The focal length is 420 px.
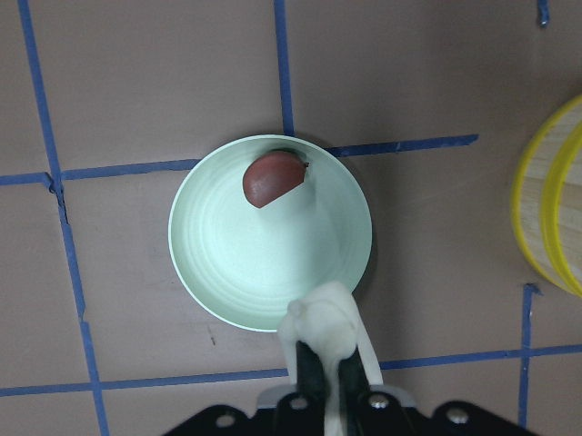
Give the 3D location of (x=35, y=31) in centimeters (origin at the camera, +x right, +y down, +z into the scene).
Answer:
(-24.6, -18.0, 40.1)

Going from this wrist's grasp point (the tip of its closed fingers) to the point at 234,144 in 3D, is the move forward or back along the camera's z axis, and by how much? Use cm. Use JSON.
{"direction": "forward", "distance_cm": 23.4}

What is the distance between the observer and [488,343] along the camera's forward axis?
463 millimetres

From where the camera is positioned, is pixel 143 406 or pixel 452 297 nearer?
pixel 452 297

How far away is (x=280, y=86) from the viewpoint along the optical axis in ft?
1.346

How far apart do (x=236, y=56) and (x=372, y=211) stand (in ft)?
0.665

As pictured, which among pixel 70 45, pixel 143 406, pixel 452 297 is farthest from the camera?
pixel 143 406

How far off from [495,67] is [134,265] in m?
0.414

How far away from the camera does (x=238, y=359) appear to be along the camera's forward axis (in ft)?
1.540

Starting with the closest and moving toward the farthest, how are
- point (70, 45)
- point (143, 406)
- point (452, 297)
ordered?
point (70, 45) → point (452, 297) → point (143, 406)

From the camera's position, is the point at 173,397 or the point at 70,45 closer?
the point at 70,45

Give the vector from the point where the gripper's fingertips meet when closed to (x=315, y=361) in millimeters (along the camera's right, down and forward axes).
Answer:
(-5, -10, -18)

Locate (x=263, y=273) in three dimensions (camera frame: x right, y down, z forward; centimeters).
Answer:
(-3.2, 5.7, 44.4)

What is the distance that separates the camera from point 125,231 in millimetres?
440

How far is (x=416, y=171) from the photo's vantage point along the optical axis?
1.395 ft

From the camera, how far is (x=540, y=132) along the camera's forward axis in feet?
1.333

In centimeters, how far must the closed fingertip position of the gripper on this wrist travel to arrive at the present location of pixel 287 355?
1.6

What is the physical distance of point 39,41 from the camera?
1.321 ft

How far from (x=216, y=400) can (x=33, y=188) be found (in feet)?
0.990

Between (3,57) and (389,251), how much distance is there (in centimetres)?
42.7

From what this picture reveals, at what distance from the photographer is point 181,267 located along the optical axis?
1.384ft

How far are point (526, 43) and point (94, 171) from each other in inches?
17.33

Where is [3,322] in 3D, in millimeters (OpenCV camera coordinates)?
(-319, 113, 461)

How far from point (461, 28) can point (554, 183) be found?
0.546 feet

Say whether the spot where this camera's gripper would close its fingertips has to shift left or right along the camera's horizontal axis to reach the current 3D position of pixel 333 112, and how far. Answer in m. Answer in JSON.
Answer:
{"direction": "right", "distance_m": 0.027}

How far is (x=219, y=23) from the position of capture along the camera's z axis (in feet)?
1.307
